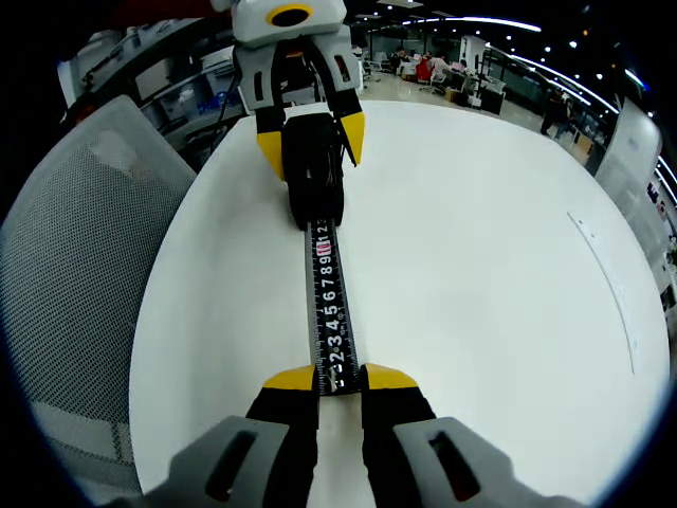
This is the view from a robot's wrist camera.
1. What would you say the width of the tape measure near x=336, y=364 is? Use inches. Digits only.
1.0
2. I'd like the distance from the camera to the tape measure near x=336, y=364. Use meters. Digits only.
0.118
